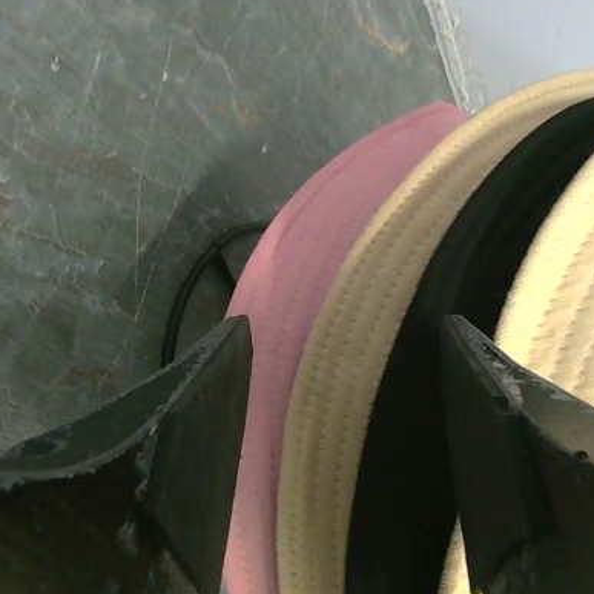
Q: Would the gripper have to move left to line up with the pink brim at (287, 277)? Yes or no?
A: Yes
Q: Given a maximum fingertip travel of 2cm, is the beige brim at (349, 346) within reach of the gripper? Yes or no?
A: Yes
